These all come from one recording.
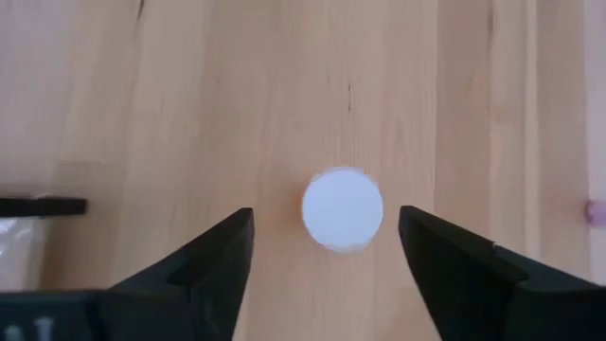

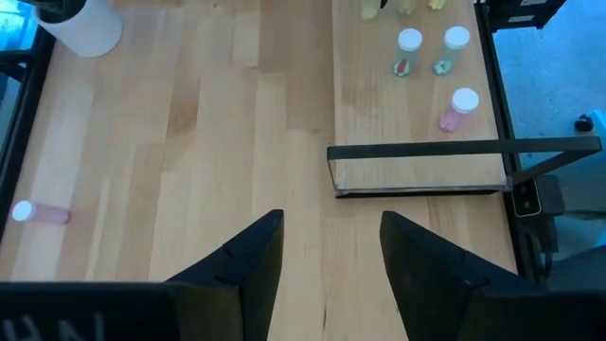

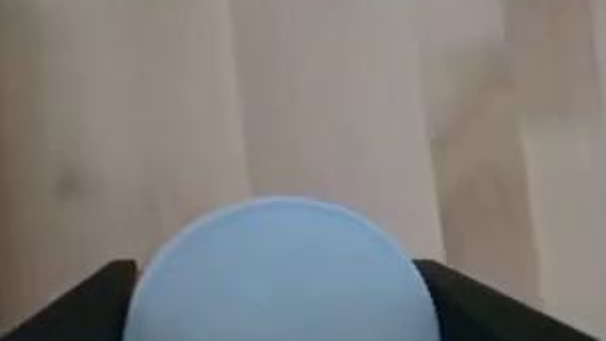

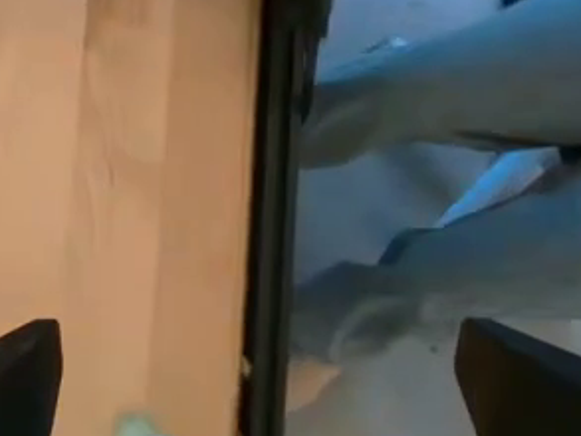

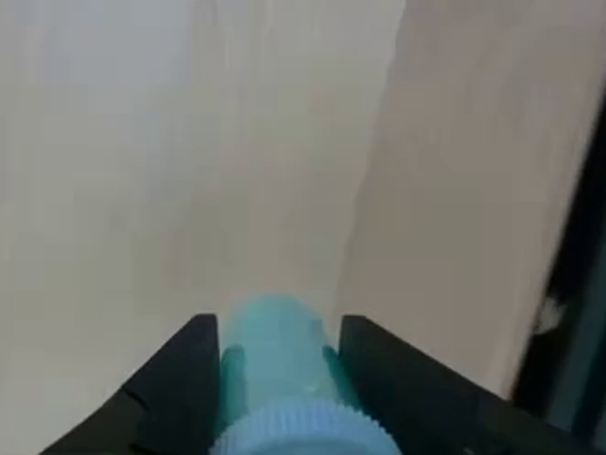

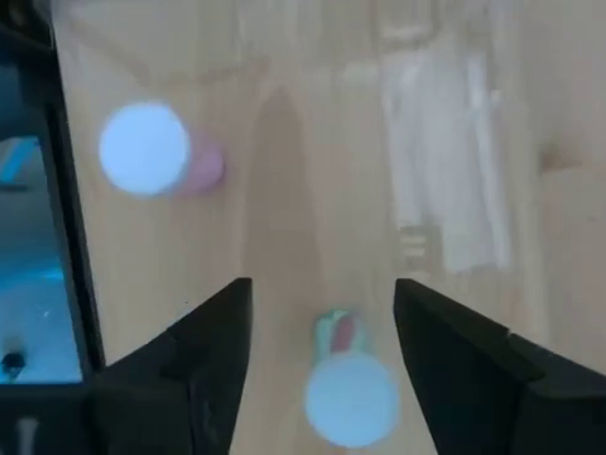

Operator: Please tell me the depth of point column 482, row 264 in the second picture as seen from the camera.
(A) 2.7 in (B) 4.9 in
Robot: A
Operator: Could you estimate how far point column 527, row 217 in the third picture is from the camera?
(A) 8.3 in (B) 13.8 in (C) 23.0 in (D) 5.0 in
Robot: B
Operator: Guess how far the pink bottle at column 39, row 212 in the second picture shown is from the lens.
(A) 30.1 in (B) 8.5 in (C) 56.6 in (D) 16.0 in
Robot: D
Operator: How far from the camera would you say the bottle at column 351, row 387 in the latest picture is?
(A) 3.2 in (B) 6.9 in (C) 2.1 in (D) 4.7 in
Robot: D
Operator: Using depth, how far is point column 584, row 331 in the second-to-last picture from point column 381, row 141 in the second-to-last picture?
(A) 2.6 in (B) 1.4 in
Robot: A
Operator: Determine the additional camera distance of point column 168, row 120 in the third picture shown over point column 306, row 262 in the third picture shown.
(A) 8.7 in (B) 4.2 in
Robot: A
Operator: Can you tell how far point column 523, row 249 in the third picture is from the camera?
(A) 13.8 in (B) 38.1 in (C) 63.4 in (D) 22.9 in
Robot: A
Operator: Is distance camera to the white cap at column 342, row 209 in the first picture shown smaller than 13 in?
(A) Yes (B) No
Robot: A
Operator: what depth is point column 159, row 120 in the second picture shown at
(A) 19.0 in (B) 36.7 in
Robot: A
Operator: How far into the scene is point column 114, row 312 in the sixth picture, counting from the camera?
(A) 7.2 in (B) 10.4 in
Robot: A
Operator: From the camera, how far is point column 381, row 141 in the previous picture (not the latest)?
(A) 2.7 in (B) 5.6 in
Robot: B
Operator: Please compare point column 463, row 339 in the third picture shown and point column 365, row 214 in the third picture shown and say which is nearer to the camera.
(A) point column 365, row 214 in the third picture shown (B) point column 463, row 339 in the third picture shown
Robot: B
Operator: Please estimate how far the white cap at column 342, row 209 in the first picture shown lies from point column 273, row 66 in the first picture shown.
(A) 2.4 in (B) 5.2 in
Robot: B
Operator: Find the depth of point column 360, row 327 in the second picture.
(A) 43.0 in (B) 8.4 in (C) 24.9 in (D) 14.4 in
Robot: D
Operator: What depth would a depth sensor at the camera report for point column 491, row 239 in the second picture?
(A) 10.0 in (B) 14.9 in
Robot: B
